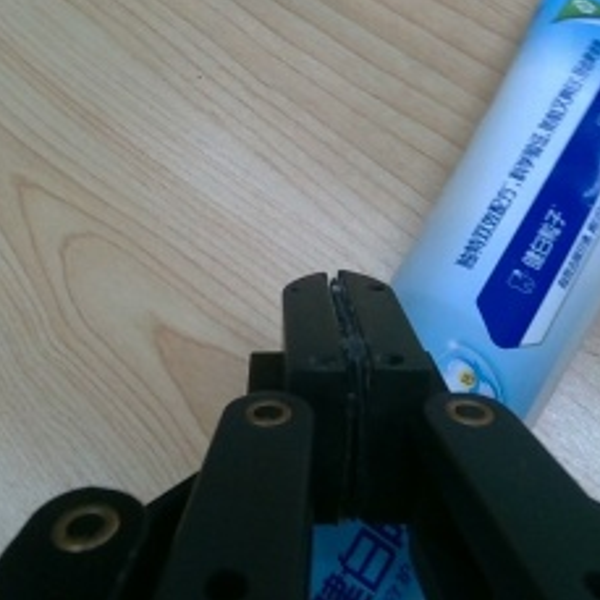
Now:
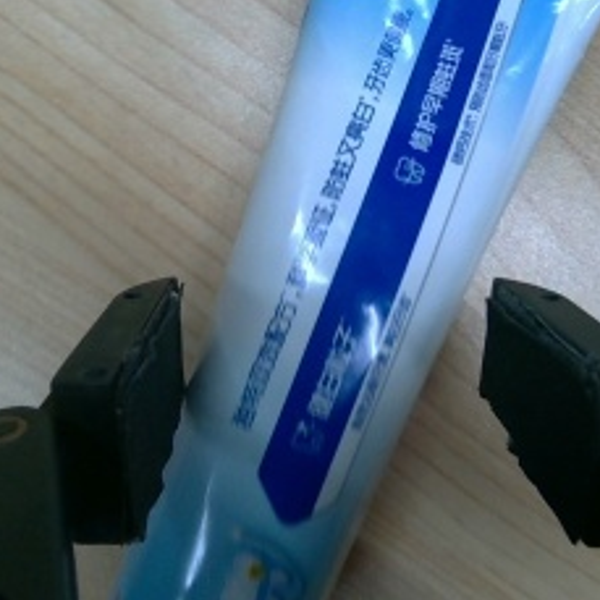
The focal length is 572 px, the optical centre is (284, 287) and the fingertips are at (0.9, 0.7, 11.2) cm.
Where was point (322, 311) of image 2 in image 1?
[536, 200]
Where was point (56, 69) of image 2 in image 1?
[309, 87]
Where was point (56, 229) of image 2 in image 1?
[291, 187]
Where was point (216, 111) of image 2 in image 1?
[425, 118]
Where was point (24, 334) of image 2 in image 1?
[251, 261]
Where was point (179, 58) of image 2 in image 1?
[404, 84]
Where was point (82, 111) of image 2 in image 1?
[324, 113]
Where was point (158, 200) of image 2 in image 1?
[376, 173]
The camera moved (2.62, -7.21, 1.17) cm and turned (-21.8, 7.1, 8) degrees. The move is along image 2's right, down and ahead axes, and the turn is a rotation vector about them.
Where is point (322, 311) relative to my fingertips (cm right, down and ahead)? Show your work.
Same point in image 1: (536, 200)
Lens distortion: small
Without the rotation = (536, 200) rotated by (21.8, -7.1, -8) degrees = (454, -73)
Parallax in y = -73 − 311 = -384 px
Pixels from centre = -73 − 287 = -360 px
Depth = (focal length × move down − pixels from centre × move ahead) ÷ parallax = (572 × (-7.21) − (-360) × 1.17) ÷ (-384) = (-4124.12 − (-421.2)) ÷ (-384) = -3702.92 ÷ (-384) = 9.6 cm
Right of the camera = (x − centre x) × depth ÷ focal length = (322 − 284) × 9.6 ÷ 572 = 0.6 cm
Down from the camera = (y − centre y) × depth ÷ focal length = (311 − 287) × 9.6 ÷ 572 = 0.4 cm
From the fingertips = (right, down, depth) − fingertips = (0.6, 0.4, 9.6) − (0.9, 0.7, 11.2) = (-0.3, -0.3, -1.6) cm
Would the fingertips close on that exact spot? yes
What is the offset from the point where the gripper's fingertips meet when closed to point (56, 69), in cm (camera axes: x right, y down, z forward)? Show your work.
Same point in image 1: (309, 87)
Lens distortion: small
Without the rotation = (309, 87) rotated by (21.8, -7.1, -8) degrees = (181, -210)
Parallax in y = -210 − 69 = -279 px
Pixels from centre = -210 − 287 = -497 px
Depth = (focal length × move down − pixels from centre × move ahead) ÷ parallax = (572 × (-7.21) − (-497) × 1.17) ÷ (-279) = (-4124.12 − (-581.49)) ÷ (-279) = -3542.63 ÷ (-279) = 12.7 cm
Right of the camera = (x − centre x) × depth ÷ focal length = (56 − 284) × 12.7 ÷ 572 = -5.1 cm
Down from the camera = (y − centre y) × depth ÷ focal length = (69 − 287) × 12.7 ÷ 572 = -4.8 cm
From the fingertips = (right, down, depth) − fingertips = (-5.1, -4.8, 12.7) − (0.9, 0.7, 11.2) = (-6.0, -5.5, 1.5) cm
Would the fingertips close on that exact spot? no
